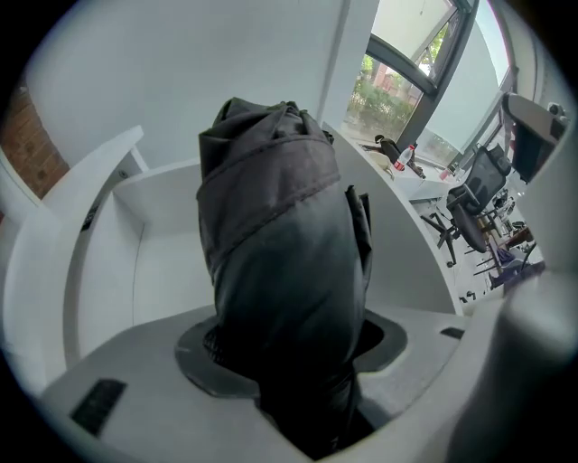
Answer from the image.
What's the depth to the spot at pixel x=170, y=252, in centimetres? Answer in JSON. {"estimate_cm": 15.2}
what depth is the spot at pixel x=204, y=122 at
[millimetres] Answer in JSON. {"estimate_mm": 317}
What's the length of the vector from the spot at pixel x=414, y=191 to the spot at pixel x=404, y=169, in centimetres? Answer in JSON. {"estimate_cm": 38.1}
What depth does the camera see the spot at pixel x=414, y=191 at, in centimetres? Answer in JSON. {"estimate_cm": 102.9}
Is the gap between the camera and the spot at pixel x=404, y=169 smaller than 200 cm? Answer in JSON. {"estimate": true}
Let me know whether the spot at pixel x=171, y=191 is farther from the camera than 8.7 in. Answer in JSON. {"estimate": false}
